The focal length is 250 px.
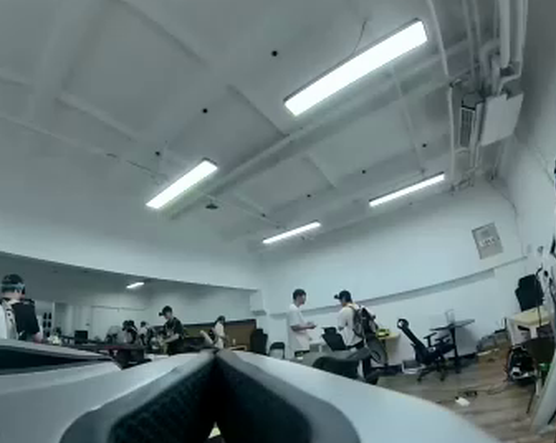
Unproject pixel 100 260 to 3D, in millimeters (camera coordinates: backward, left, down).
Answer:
(-3038, 2584, 576)

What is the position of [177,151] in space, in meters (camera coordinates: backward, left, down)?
(-3.321, 1.402, -1.032)

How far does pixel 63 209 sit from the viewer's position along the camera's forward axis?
2702mm

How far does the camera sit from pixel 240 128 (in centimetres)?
319.5

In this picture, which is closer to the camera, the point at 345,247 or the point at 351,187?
the point at 351,187

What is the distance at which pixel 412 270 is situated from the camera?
469.2 centimetres

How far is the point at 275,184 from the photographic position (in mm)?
4322

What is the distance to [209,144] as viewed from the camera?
3.352 m

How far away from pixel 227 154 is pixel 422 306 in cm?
439.7

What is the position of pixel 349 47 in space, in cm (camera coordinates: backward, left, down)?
(-239.5, -82.9, -181.5)

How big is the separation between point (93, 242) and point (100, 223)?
316 millimetres

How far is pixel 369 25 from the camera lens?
217.8 cm

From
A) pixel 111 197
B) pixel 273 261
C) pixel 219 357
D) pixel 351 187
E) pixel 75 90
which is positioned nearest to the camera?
pixel 219 357

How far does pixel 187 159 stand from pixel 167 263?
1922 mm

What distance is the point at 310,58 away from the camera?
8.103ft

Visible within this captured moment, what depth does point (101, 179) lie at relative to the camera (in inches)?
129.96

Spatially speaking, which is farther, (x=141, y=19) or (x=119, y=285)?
(x=119, y=285)

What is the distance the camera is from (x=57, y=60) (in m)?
1.677

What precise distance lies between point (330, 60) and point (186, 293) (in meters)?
5.182

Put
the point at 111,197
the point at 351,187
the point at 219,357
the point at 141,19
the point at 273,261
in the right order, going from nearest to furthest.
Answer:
the point at 219,357
the point at 141,19
the point at 111,197
the point at 351,187
the point at 273,261

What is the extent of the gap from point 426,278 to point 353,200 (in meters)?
2.030

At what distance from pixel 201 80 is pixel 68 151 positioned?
210.5cm

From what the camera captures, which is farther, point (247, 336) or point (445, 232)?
point (247, 336)
